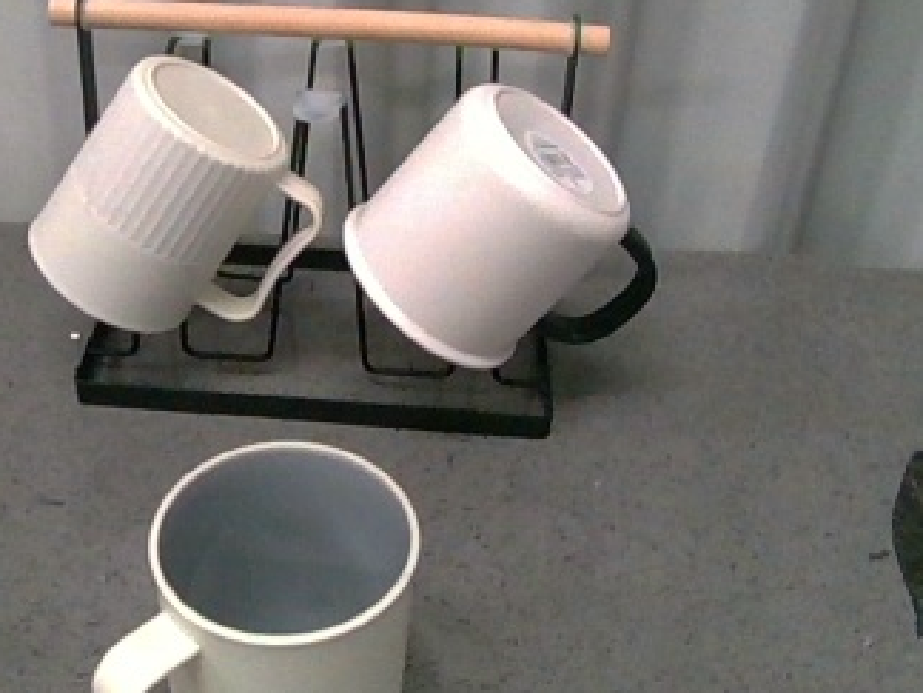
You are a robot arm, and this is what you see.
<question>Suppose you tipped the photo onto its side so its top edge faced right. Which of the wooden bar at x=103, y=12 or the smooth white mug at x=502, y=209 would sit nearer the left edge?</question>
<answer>The smooth white mug.</answer>
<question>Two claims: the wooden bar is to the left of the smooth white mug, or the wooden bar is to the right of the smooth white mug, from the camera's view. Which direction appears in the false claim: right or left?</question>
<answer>Right.</answer>
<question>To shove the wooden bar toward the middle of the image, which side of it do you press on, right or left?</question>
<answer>Left.</answer>
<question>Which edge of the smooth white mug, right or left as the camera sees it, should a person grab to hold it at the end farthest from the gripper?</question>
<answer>Right.</answer>
